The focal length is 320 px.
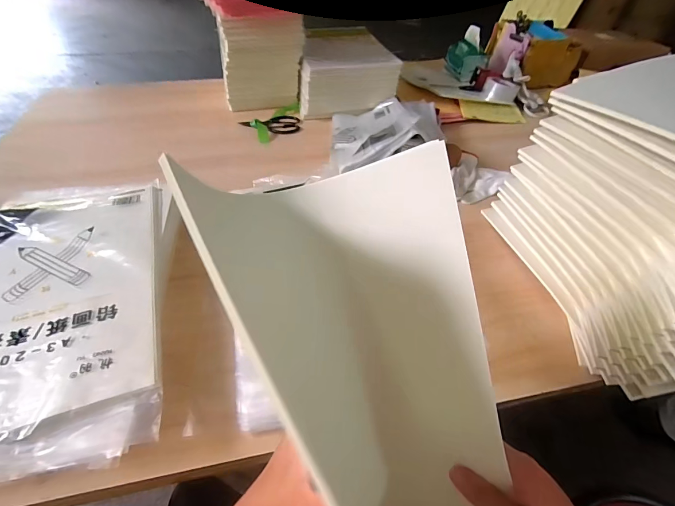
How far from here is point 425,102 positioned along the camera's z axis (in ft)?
3.08

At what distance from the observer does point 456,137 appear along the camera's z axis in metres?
0.97

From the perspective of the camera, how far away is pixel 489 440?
26.0cm

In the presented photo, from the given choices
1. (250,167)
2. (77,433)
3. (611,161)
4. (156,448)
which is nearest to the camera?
(77,433)

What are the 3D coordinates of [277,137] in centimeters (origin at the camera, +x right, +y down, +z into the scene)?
(-16.7, -32.2, 91.2)

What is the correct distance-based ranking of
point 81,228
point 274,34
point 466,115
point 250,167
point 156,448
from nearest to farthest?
1. point 156,448
2. point 81,228
3. point 274,34
4. point 466,115
5. point 250,167

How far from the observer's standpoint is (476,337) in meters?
0.25

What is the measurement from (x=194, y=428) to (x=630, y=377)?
23.38 inches

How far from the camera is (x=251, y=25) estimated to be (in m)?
0.85

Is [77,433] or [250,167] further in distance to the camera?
[250,167]

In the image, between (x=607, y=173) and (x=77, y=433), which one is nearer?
(x=77, y=433)

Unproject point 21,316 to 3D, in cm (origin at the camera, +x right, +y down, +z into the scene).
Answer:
(-44.2, 9.0, 45.3)

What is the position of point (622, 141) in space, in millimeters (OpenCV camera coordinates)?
(383, -150, 436)

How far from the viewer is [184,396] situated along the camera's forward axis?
43.8 cm

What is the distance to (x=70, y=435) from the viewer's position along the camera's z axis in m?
0.36

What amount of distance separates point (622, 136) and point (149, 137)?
40.37 inches

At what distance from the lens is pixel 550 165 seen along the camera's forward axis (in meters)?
0.55

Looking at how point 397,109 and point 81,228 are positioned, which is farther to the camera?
point 397,109

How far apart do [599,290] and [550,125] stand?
27.4 cm

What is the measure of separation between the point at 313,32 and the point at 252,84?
0.31m

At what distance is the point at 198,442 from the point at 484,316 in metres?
0.48

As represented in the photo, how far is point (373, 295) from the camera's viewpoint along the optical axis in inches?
11.55

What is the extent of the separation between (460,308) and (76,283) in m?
0.55
